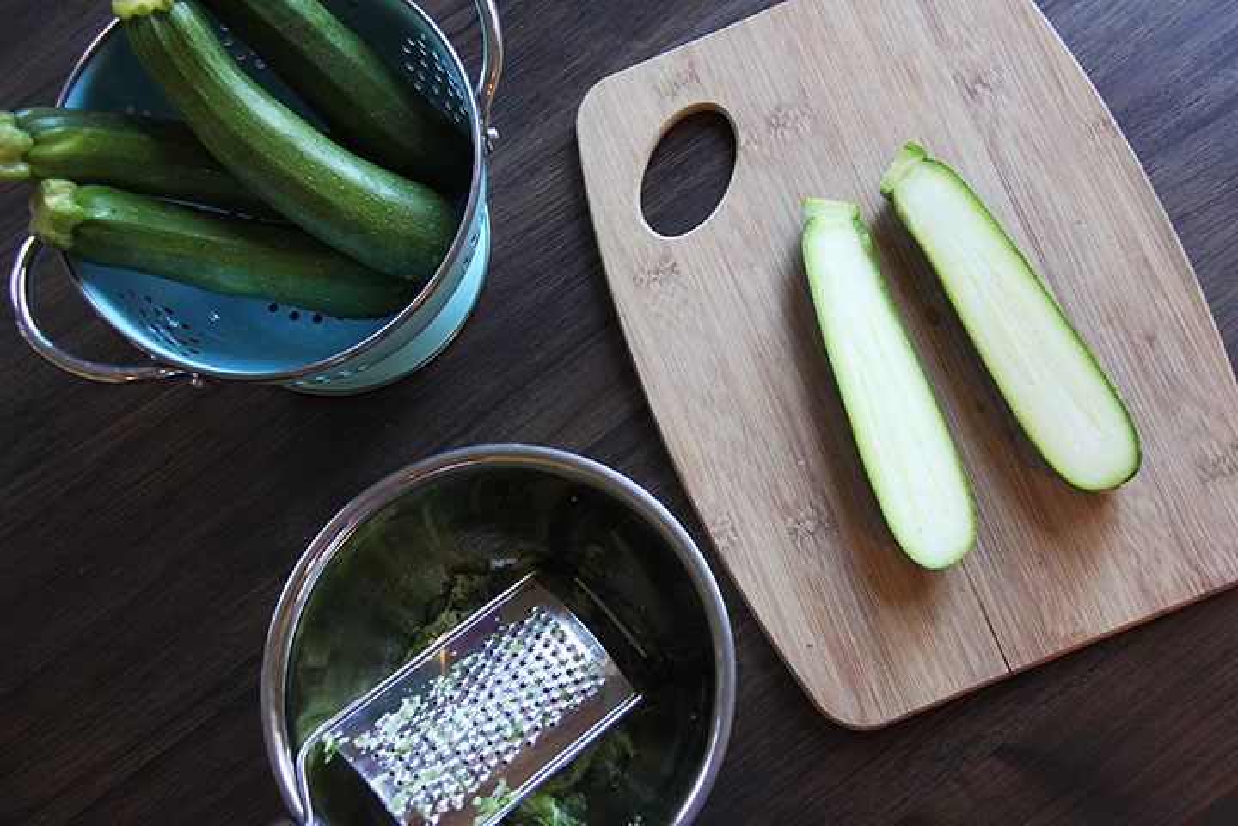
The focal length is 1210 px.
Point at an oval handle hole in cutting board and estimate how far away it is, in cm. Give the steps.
Pixel: (688, 172)
Opposite edges: (659, 233), (717, 112)
Span in the image = √((717 − 659)² + (233 − 112)²) = 134 px
Actual span ≈ 6.5 cm
Depth = focal length × actual span / span in the image = 1210 × 6.5 / 134 = 58.7 cm
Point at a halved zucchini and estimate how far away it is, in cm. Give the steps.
Pixel: (886, 391)
Opposite edges: (817, 198), (948, 563)
Span in the image = √((948 − 817)² + (563 − 198)²) = 388 px
Actual span ≈ 17.7 cm
Depth = focal length × actual span / span in the image = 1210 × 17.7 / 388 = 55.2 cm
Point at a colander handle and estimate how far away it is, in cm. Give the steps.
Pixel: (59, 353)
Opposite edges: (9, 281), (195, 379)
Span in the image = √((195 − 9)² + (379 − 281)²) = 210 px
Actual span ≈ 8.3 cm
Depth = focal length × actual span / span in the image = 1210 × 8.3 / 210 = 47.8 cm
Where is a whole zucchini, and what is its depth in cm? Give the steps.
Pixel: (212, 252)
Opposite edges: (30, 203), (411, 300)
Span in the image = √((411 − 30)² + (300 − 203)²) = 393 px
Actual span ≈ 16.2 cm
Depth = focal length × actual span / span in the image = 1210 × 16.2 / 393 = 49.9 cm
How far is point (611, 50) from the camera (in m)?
0.59
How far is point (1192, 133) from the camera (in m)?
0.58
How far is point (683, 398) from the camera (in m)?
0.56
